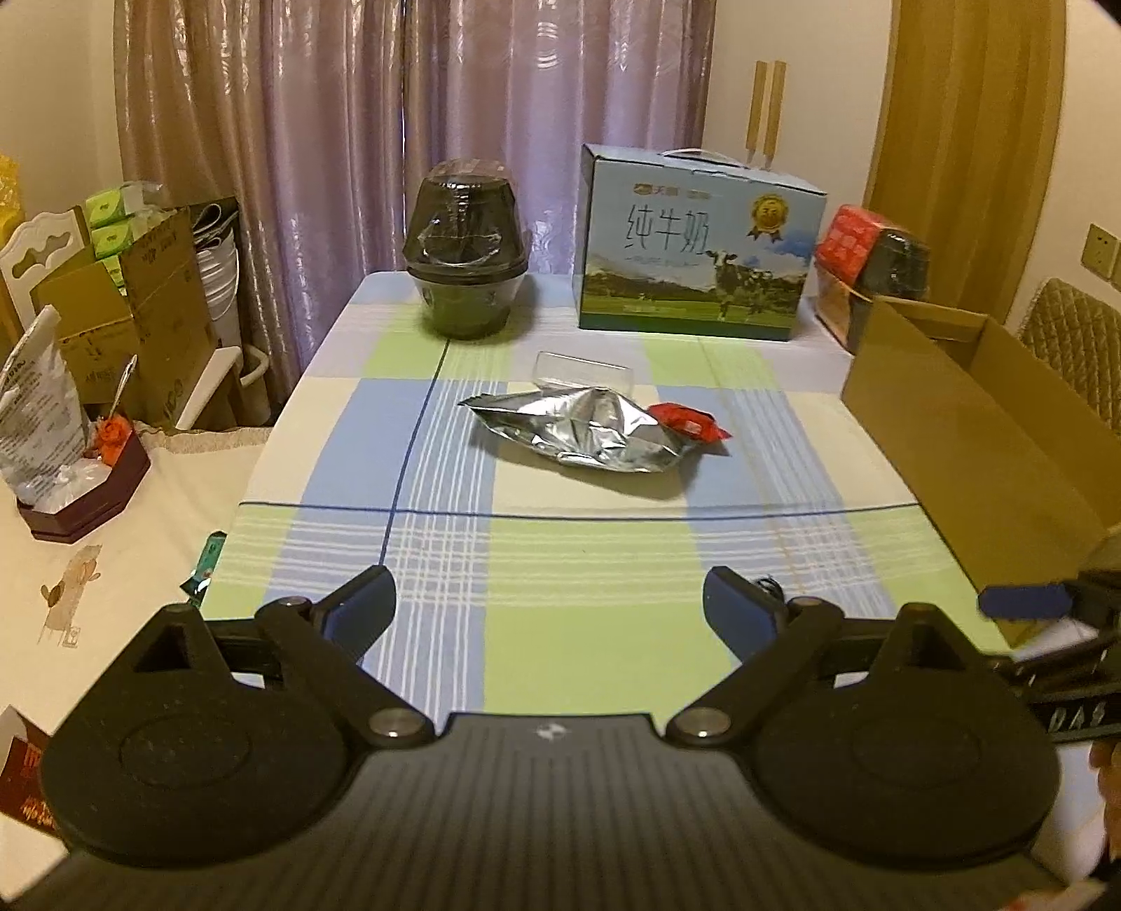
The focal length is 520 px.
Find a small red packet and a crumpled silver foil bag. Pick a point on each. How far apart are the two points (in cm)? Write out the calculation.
Small red packet: pixel (691, 425), depth ≈ 41.8 cm
Crumpled silver foil bag: pixel (582, 432), depth ≈ 39.9 cm
Gap in the image plane ≈ 9.1 cm
Depth gap = 41.8 - 39.9 = 1.9 cm
Distance = √(gap in the image plane² + depth gap²) = √(9.1² + 1.9²) = 9.3 cm
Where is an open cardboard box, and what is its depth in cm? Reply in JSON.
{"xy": [981, 421], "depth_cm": 31.0}
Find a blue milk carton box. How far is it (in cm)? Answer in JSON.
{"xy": [698, 246], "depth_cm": 52.5}
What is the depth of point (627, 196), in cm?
48.9
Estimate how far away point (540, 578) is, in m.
0.33
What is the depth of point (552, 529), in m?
0.36
